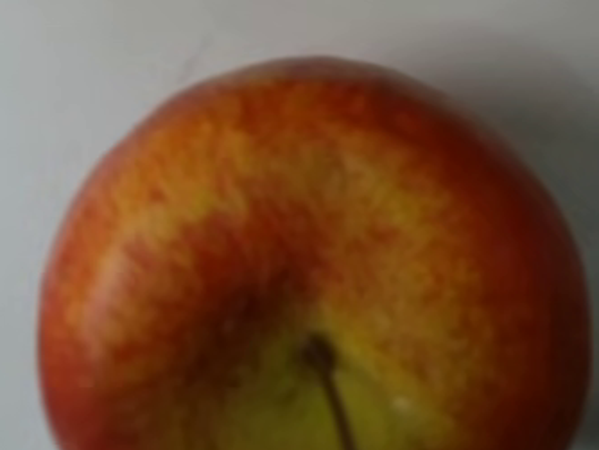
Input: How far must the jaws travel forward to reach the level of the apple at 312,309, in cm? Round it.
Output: approximately 2 cm
